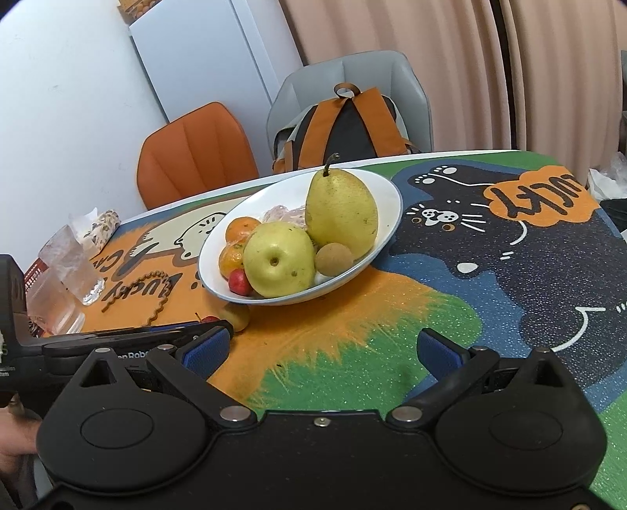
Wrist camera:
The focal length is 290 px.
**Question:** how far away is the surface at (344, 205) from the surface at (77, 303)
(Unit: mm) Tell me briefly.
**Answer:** About 485 mm apart.

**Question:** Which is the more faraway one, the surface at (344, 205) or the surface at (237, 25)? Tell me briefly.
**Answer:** It's the surface at (237, 25).

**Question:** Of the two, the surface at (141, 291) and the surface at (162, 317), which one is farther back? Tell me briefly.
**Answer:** the surface at (141, 291)

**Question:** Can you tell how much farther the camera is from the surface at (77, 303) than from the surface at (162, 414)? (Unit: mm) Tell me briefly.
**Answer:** Something like 321 mm.

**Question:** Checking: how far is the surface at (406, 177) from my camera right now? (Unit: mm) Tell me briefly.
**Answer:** Approximately 361 mm.

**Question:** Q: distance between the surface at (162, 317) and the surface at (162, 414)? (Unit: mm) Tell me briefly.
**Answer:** They're about 283 mm apart.

